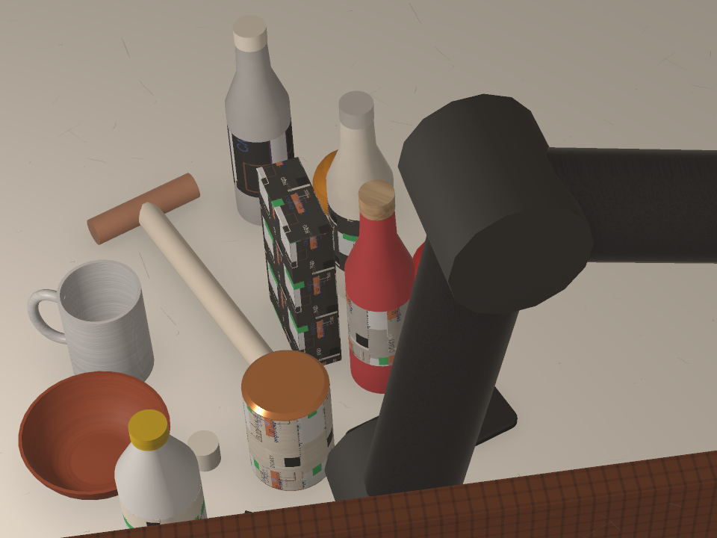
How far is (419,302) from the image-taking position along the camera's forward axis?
4.339 ft

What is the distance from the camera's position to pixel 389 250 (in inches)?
64.21

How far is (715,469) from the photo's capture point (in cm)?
103.4

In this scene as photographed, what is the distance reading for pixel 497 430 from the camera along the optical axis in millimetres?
1713

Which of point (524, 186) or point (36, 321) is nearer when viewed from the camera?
point (524, 186)

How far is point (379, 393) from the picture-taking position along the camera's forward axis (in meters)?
1.753

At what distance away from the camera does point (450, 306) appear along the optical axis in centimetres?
130.1

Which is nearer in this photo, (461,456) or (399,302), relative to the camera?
(461,456)

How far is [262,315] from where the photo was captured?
1817mm

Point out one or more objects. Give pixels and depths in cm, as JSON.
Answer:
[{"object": "box", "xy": [299, 260], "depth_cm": 165.9}, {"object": "can", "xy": [288, 419], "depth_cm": 160.6}]

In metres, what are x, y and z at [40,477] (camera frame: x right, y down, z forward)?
(-0.268, 0.176, 1.650)

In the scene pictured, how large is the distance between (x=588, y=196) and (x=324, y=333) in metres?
0.534

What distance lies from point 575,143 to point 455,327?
677mm

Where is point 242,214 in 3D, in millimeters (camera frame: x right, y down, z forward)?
(-113, -52, 1895)

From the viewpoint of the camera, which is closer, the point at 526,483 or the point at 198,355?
the point at 526,483

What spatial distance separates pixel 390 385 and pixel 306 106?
2.136ft

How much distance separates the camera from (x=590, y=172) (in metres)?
1.255

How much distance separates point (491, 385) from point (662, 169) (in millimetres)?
211
